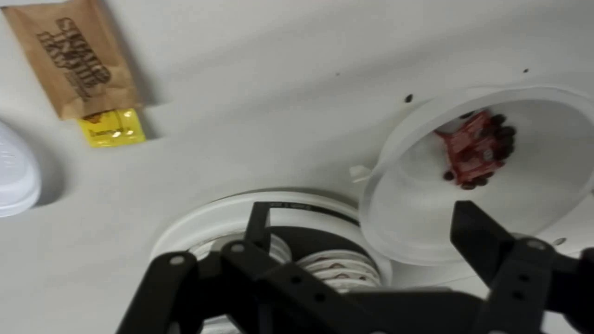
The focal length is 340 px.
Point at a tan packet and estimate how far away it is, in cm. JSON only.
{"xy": [71, 60], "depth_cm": 18.3}
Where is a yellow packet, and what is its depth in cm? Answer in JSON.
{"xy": [114, 129], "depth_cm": 21.3}
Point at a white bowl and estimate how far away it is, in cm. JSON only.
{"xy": [547, 156], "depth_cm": 25.0}
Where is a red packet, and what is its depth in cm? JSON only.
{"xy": [472, 149], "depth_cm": 24.5}
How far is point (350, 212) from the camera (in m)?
0.28
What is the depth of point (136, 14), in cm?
18.3
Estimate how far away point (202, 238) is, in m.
0.26
